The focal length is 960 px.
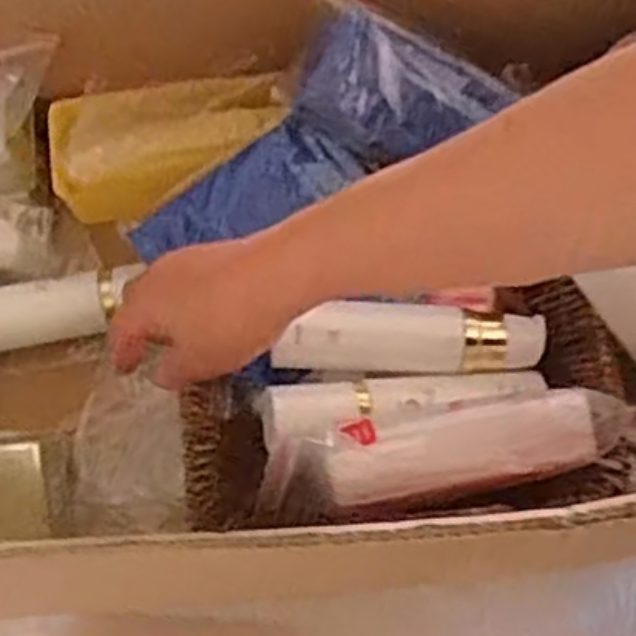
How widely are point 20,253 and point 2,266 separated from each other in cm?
1.5

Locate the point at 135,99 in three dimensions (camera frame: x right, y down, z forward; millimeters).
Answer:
(-122, -146, 665)

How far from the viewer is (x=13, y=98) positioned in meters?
0.615

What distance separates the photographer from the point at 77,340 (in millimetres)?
652

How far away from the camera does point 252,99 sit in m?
0.661

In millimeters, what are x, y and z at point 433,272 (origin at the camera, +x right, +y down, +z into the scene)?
(48, -18, 397)

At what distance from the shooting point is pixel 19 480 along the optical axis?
567 mm

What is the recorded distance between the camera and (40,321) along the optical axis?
2.104 ft

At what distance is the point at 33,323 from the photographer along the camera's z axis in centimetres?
64.2

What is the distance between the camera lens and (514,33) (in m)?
0.634

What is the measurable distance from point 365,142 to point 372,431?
0.199 m

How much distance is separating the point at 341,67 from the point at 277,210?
0.096 metres

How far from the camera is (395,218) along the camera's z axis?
377 millimetres

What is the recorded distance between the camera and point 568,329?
581 millimetres

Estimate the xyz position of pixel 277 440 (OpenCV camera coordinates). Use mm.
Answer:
(-23, 70, 538)

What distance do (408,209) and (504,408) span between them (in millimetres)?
178

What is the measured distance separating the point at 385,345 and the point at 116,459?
7.76 inches
